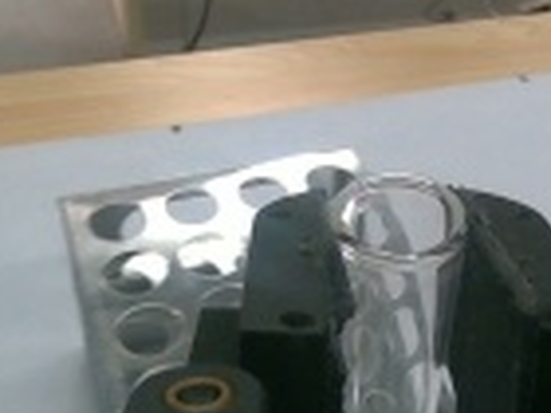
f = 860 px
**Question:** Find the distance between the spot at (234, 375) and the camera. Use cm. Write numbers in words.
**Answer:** eight centimetres

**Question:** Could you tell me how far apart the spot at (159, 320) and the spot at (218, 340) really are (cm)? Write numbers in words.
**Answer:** fifteen centimetres

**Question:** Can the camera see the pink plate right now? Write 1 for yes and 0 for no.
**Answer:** 0

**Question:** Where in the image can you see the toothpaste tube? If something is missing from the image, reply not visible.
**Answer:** not visible

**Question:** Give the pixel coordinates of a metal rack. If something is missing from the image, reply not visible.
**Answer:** (194, 269)

